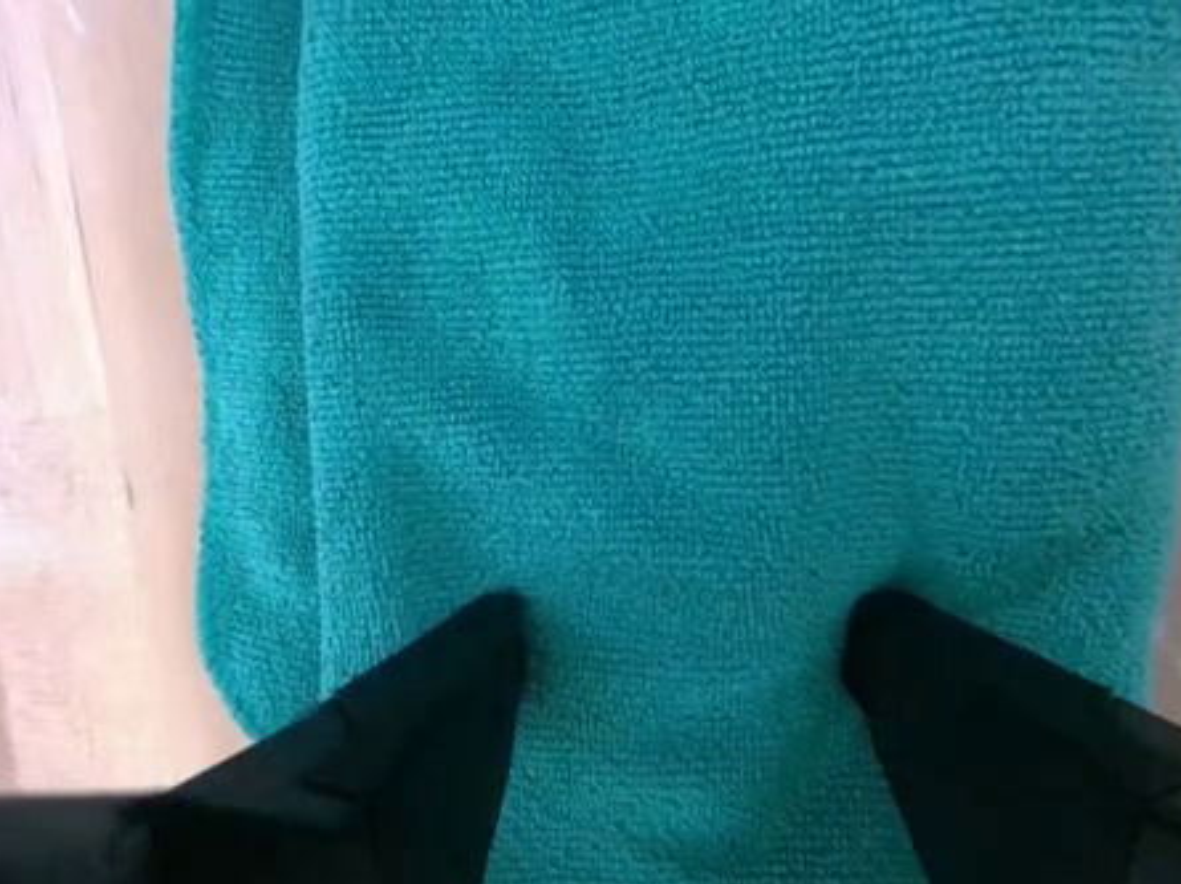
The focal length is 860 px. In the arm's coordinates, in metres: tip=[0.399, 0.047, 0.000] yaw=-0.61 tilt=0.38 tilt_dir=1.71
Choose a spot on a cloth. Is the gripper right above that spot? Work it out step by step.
Cloth: pixel (683, 718)
Spot straight below the gripper: (702, 636)
Offset right in the image ≈ -0.002 m
Offset up in the image ≈ -0.010 m
Image right, in the arm's axes = (cos(yaw), sin(yaw)) = (cos(-0.61), sin(-0.61)) = (0.820, -0.573)
Image up, in the arm's axes = (-sin(yaw), cos(yaw)) = (0.573, 0.820)
Move = offset right × image right + offset up × image up = -0.002 × (0.820, -0.573) + (-0.010) × (0.573, 0.820) = (-0.007, -0.007) m
Goal = tip + move = (0.399, 0.047) + (-0.007, -0.007) = (0.392, 0.040) m
Distance to move = √((-0.007)² + (-0.007)²) = 0.010 m
Lined up (within 0.02 m)? 0.010 < 0.02, so yes
